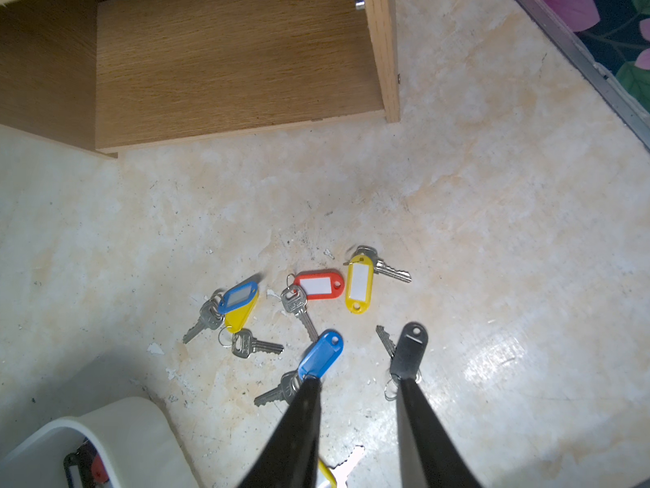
The red-tagged key at <321, 283> is out of line with the gripper, and to fix that it must be moved in the image to the right.
Direction to move the gripper sideways, away from the yellow-tagged key at <361, 265>: left.
The position of the yellow-tagged key at <361, 265>, relative to the small silver metal key at <294, 295> in the camera's left/right, up/down and forward/back directions, is 6.2 centimeters right, 2.7 centimeters up and 1.1 centimeters back.
